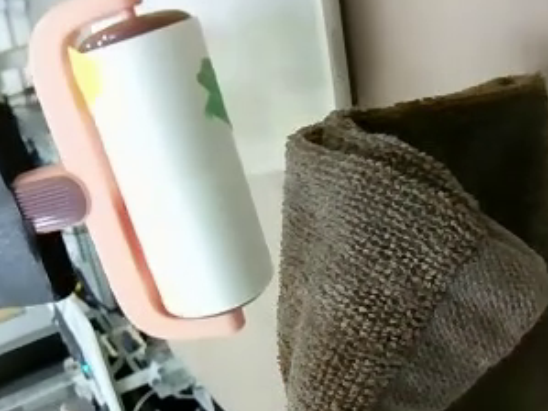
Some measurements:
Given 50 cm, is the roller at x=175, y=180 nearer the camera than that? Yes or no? Yes.
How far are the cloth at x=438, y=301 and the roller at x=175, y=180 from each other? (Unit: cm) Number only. 14.7
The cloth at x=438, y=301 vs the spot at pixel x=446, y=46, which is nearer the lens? cloth at x=438, y=301
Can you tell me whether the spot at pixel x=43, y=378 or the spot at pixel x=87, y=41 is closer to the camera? spot at pixel x=87, y=41
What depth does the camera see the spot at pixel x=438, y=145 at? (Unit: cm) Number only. 14.2
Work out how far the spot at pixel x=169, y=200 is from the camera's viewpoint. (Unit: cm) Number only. 24.2
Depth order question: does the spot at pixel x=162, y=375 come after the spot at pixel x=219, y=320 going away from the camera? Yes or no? Yes.
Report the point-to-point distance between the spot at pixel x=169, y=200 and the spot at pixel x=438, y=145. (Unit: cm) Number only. 12.5
